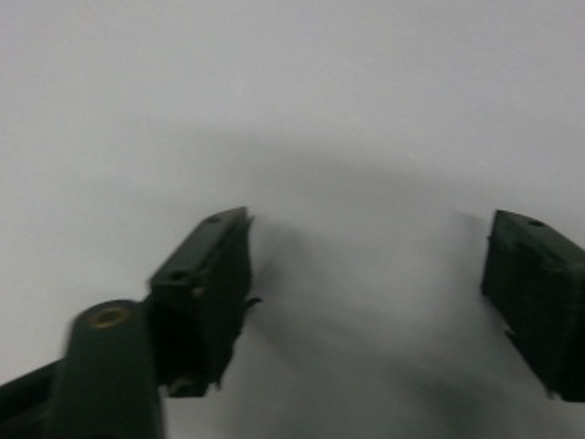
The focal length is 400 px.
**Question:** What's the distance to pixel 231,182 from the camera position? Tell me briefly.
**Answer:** Roughly 5.3 in from the viewpoint.

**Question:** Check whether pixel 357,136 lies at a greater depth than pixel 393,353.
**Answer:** Yes.

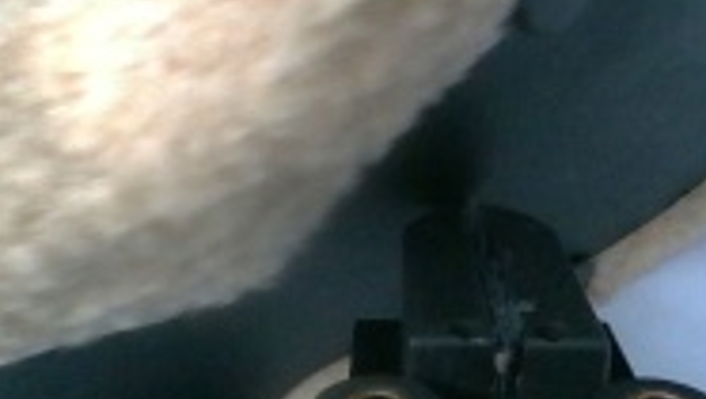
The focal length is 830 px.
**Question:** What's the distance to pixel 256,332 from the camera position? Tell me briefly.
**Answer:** Roughly 3.8 in from the viewpoint.

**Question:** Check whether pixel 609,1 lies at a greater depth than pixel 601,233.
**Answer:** No.

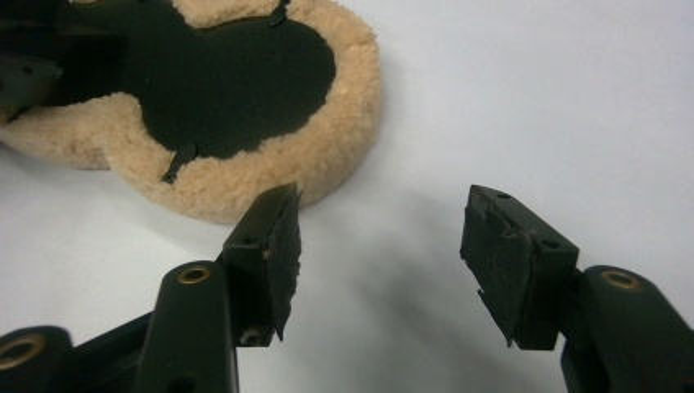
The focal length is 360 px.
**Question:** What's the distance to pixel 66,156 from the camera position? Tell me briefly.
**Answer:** Roughly 6.3 in from the viewpoint.

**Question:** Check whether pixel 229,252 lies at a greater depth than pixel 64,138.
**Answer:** No.

